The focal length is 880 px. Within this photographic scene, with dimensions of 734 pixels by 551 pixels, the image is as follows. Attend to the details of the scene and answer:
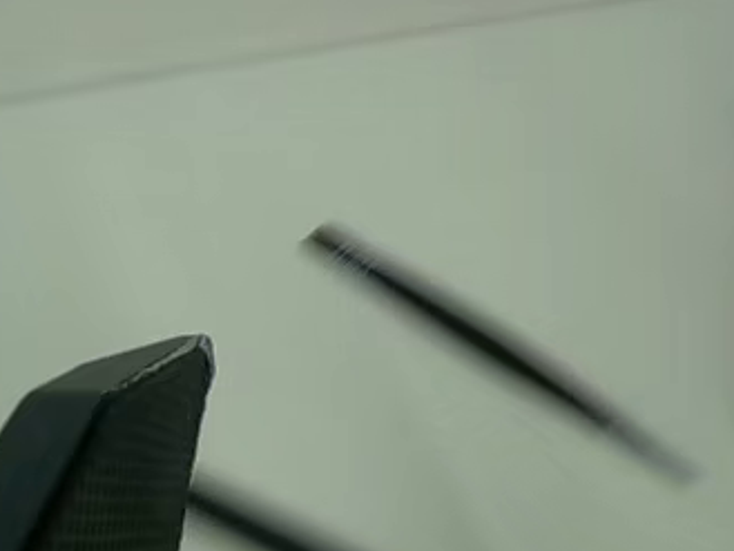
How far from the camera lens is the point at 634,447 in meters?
0.217

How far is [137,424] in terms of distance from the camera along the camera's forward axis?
0.261ft

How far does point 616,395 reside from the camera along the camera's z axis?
0.229 m

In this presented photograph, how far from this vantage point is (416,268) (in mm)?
258

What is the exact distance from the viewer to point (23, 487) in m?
0.066

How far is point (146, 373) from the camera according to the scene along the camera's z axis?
84 millimetres

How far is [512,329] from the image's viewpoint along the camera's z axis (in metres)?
0.244
